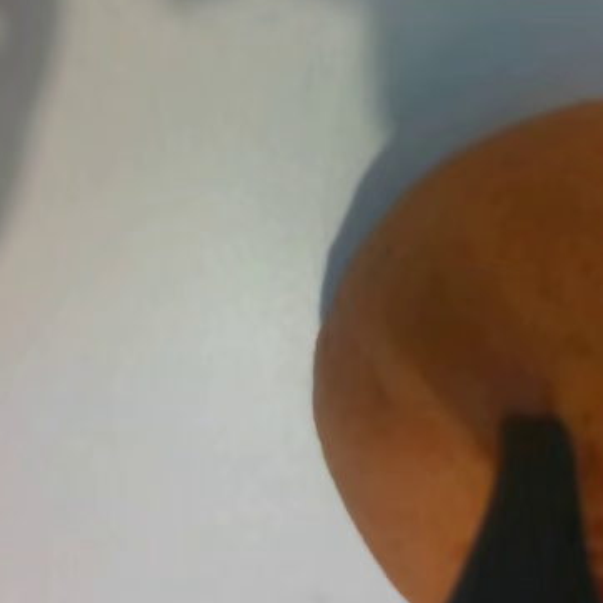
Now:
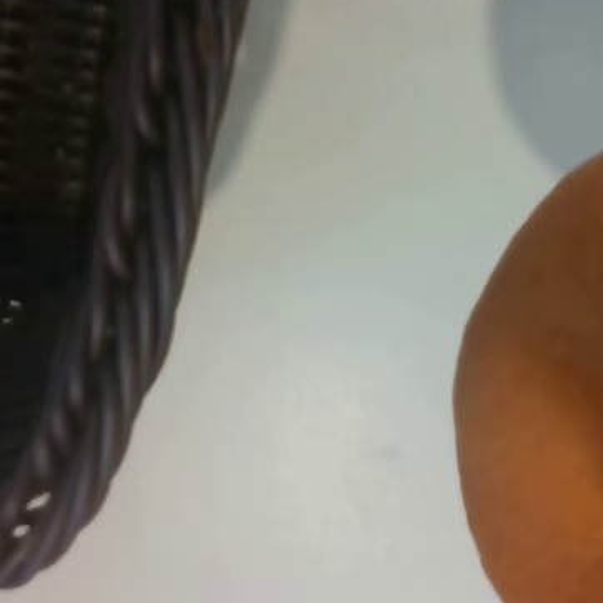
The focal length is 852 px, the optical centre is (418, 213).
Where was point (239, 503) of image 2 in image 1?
out of view
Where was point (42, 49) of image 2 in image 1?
out of view
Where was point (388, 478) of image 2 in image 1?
out of view
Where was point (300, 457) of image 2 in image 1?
out of view
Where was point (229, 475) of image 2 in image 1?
out of view
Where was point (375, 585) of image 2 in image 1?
out of view
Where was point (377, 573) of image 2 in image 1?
out of view
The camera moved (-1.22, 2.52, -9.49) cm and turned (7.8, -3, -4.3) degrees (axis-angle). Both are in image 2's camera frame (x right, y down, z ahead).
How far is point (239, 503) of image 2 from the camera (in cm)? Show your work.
Same point in image 1: out of view, so can't triangulate
Depth by eye ≈ 23.8 cm
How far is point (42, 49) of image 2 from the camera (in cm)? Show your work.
Same point in image 1: out of view, so can't triangulate
Depth by eye ≈ 20.5 cm
